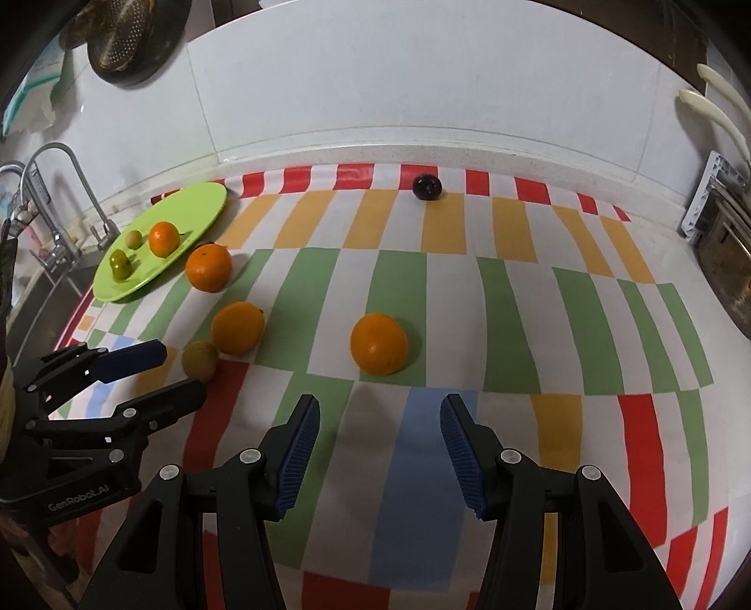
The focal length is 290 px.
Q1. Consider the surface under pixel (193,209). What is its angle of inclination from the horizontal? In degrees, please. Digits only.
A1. 14

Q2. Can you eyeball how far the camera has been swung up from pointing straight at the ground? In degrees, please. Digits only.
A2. 41

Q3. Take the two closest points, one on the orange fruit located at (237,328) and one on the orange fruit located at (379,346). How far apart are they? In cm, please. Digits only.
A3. 5.7

